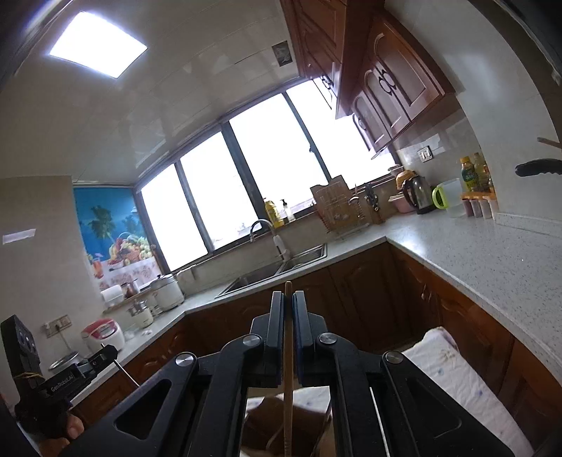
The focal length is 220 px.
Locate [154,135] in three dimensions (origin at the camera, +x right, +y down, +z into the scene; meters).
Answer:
(-1.184, -0.952, 1.526)

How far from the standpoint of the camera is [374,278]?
1.12 m

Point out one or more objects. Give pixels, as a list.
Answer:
- holder [267, 427]
- wooden chopstick [288, 394]

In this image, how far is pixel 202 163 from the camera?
6.447ft

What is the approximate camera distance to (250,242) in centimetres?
180.9

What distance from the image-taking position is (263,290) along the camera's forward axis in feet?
4.05

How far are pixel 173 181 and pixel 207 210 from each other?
0.55m

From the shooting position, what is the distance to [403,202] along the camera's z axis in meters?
1.26

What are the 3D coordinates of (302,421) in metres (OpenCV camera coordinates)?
(0.024, 0.248, 0.220)

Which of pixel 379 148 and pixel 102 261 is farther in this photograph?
pixel 102 261

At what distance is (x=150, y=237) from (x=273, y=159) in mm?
1606

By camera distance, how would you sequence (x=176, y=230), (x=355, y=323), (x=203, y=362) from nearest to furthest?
(x=203, y=362) < (x=355, y=323) < (x=176, y=230)

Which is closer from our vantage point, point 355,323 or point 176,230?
point 355,323

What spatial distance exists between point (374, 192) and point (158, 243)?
2.24 metres

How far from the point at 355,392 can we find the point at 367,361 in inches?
0.80

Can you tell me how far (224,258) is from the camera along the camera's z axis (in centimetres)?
188.0

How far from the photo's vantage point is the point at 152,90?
997 millimetres

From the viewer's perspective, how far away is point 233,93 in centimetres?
151.5
